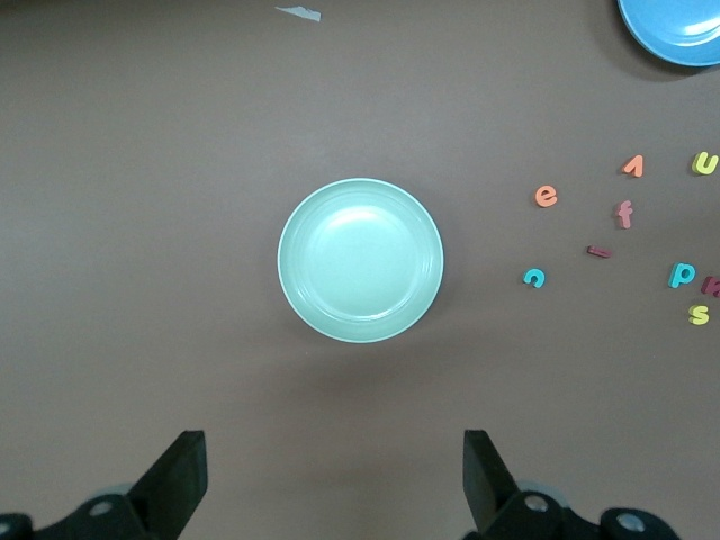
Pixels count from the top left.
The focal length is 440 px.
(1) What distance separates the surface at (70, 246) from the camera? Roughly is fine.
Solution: 0.54 meters.
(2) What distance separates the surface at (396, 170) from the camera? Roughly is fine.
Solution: 0.53 meters.
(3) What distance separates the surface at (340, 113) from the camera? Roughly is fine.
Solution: 0.52 meters.
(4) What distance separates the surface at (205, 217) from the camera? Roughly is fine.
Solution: 0.54 meters.
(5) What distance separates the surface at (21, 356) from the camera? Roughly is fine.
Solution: 0.56 meters.
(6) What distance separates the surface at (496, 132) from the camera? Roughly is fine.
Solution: 0.52 meters.
